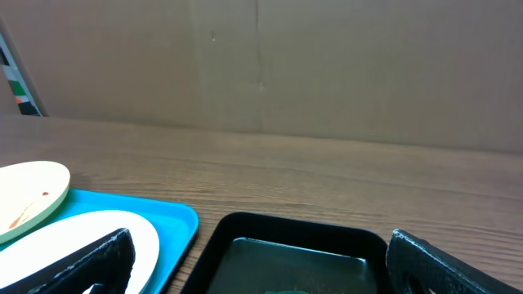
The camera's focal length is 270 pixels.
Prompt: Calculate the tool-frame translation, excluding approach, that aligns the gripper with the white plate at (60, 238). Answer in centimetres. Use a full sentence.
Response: It's 25.5 cm to the left and 17.5 cm down in the gripper's frame.

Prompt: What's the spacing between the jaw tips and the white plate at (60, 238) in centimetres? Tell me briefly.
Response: Estimated at 35.9 cm.

